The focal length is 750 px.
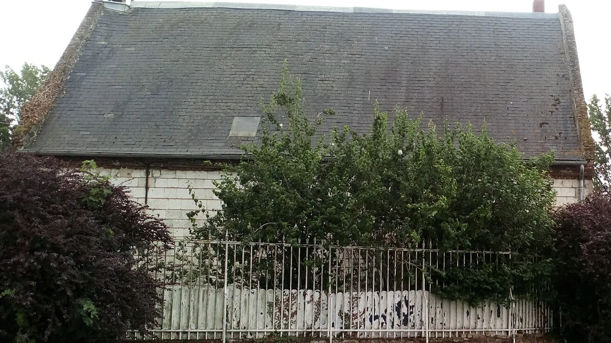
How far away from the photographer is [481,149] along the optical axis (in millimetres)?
11454

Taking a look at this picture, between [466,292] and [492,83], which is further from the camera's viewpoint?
[492,83]

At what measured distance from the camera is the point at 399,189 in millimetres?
11551

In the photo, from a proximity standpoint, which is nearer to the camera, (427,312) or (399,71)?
(427,312)

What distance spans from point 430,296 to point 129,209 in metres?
4.55

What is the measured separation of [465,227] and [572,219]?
2.00 m

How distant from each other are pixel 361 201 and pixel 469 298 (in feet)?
7.25

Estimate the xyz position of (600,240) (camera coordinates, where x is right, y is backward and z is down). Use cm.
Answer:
(444, -1091, 104)

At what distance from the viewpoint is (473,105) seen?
17.5 meters

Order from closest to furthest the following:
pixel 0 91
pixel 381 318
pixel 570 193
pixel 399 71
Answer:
pixel 381 318 < pixel 570 193 < pixel 399 71 < pixel 0 91

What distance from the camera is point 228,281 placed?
1065 cm

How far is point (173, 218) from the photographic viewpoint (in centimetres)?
1652

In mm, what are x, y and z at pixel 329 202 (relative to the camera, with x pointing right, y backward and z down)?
(360, -11205, 468)

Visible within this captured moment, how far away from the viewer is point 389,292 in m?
11.0

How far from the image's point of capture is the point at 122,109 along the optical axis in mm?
17959

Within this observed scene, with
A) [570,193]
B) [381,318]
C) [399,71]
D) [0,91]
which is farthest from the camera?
[0,91]

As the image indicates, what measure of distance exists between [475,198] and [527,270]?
138 centimetres

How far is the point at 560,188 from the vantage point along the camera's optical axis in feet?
52.7

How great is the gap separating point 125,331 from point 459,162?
5513 mm

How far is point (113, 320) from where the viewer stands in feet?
30.3

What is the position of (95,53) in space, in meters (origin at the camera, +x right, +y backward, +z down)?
(-5.48, -20.16, -3.10)

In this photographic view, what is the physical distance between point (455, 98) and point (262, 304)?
9.15 meters

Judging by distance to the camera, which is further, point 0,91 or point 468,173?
point 0,91
